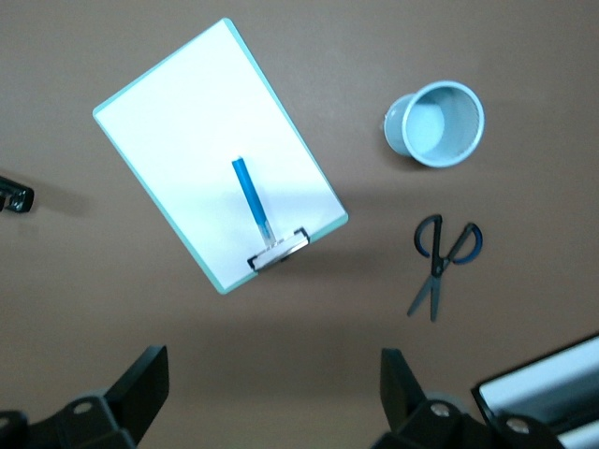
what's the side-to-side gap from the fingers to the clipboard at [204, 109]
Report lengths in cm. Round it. Best guess: 12 cm left.
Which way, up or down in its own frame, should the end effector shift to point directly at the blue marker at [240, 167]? Move the gripper up.
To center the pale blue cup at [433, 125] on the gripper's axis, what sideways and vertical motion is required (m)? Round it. Move 0.19 m right and 0.16 m up.
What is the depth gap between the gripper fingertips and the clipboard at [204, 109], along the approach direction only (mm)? Roughly 342 mm.
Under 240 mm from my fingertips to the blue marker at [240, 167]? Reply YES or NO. NO
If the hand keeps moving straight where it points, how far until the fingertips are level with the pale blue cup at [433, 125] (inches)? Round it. Roughly 13 in.
